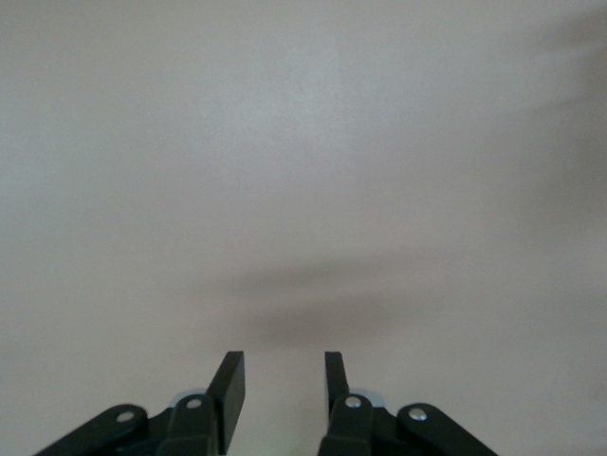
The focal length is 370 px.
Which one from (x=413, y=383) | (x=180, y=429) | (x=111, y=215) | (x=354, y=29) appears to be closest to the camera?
(x=180, y=429)

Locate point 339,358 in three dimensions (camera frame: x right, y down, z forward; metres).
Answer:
(0.015, 0.059, 0.170)

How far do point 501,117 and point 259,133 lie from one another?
342 mm

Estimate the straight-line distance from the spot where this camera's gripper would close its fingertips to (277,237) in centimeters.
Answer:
38.8

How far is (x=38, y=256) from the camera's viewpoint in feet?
1.831

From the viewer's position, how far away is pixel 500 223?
538 millimetres

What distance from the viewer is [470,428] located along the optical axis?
1.943 ft

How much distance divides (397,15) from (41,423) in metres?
0.837

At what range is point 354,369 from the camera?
0.579 meters

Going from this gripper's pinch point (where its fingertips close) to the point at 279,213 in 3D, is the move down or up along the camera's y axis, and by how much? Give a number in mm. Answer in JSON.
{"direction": "up", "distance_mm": 90}

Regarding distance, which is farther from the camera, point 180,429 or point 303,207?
point 303,207

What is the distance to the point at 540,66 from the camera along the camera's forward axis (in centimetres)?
50.2

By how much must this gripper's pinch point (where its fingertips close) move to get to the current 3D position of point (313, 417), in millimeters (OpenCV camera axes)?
(22, 239, 431)

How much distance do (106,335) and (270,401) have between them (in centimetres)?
28.1

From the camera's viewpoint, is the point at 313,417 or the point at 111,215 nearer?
the point at 111,215

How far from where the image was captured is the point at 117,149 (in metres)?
0.530

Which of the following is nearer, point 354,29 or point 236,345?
point 354,29

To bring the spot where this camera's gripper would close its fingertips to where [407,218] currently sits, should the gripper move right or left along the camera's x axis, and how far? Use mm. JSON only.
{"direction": "right", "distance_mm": 158}

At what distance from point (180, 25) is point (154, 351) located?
486 millimetres

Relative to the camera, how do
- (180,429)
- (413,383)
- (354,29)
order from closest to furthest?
(180,429) → (354,29) → (413,383)

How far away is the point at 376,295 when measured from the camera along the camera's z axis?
55.9cm

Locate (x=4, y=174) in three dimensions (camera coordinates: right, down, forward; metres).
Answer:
(-0.446, -0.085, 0.538)

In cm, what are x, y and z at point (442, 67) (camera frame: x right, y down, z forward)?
(18.8, -22.6, 50.4)

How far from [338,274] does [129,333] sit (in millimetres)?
342

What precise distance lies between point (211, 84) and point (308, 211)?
225 millimetres

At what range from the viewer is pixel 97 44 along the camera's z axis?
1.661 feet

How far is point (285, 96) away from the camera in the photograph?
0.514 m
